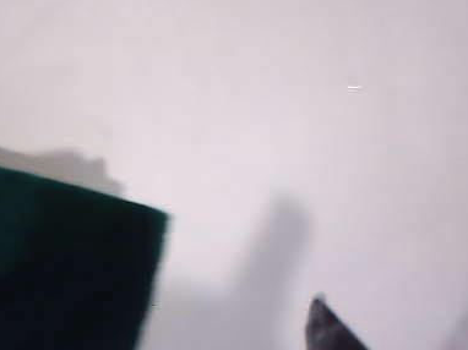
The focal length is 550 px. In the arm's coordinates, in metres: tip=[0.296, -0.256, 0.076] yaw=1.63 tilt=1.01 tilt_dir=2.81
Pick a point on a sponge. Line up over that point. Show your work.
Sponge: pixel (36, 280)
Spot straight below the gripper: (10, 318)
Offset right in the picture ≈ 0.006 m
Offset up in the picture ≈ 0.010 m
Picture right, in the arm's axes = (cos(yaw), sin(yaw)) = (cos(1.63), sin(1.63)) = (-0.059, 0.998)
Picture up, in the arm's axes = (-sin(yaw), cos(yaw)) = (-0.998, -0.059)
Move = offset right × picture right + offset up × picture up = 0.006 × (-0.059, 0.998) + 0.010 × (-0.998, -0.059) = (-0.010, 0.005) m
New position = tip + move = (0.296, -0.256) + (-0.010, 0.005) = (0.286, -0.251) m
Distance to move = √((-0.010)² + 0.005²) = 0.011 m
Lined up before the move (within 0.02 m)? 0.011 < 0.02, so yes
